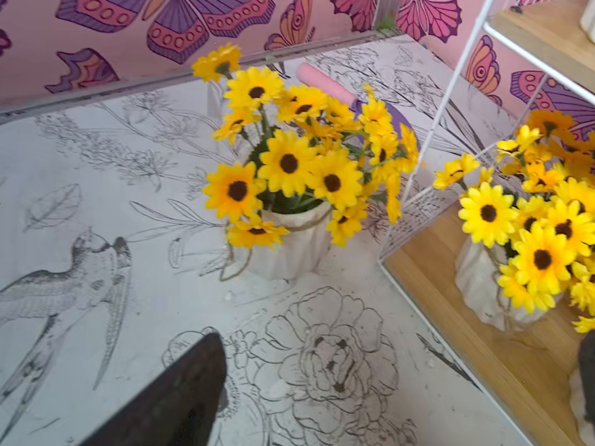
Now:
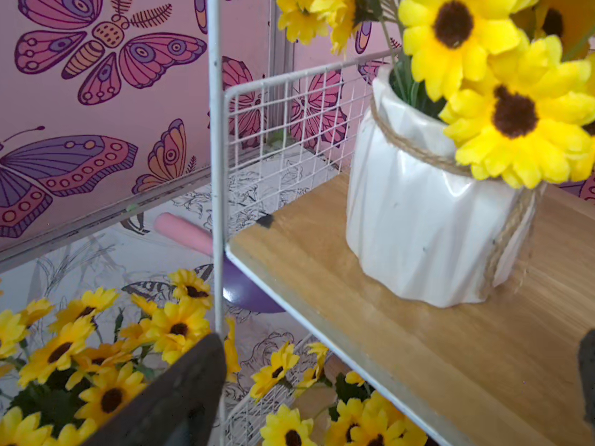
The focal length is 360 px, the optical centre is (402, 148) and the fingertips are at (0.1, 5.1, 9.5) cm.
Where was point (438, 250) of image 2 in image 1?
out of view
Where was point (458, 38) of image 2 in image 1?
out of view
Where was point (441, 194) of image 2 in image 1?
out of view
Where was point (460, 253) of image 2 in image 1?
out of view
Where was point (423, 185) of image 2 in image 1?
out of view
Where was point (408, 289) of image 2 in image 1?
out of view
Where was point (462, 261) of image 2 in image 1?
out of view
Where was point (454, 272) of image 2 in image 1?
out of view
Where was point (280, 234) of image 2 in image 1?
[533, 21]
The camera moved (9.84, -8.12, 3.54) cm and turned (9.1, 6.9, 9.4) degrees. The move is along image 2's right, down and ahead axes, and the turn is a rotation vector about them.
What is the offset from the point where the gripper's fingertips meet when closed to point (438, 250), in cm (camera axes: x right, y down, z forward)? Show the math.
In image 1: out of view, so can't triangulate
Estimated depth ≈ 14.4 cm
Right of the camera ≈ 1.4 cm
Down from the camera ≈ 3.8 cm
From the fingertips = (right, down, depth) - fingertips = (1.4, 3.8, 14.4) - (0.1, 5.1, 9.5) = (1.3, -1.3, 4.9) cm
If I closed now, would that point be between the fingertips? no
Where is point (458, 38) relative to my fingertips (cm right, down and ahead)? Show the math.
In image 1: out of view, so can't triangulate
Estimated depth ≈ 9.9 cm
Right of the camera ≈ 1.6 cm
Down from the camera ≈ -2.8 cm
From the fingertips = (right, down, depth) - fingertips = (1.6, -2.8, 9.9) - (0.1, 5.1, 9.5) = (1.5, -7.9, 0.4) cm
If I closed now, would that point be between the fingertips? no
